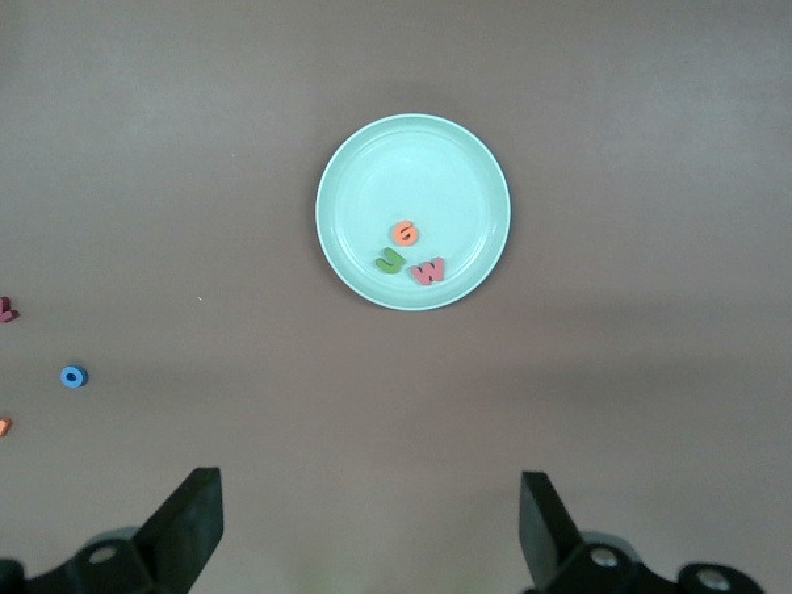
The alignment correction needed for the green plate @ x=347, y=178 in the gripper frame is 4.9 cm to the left and 14.0 cm up.
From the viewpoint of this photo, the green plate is 52.3 cm away.
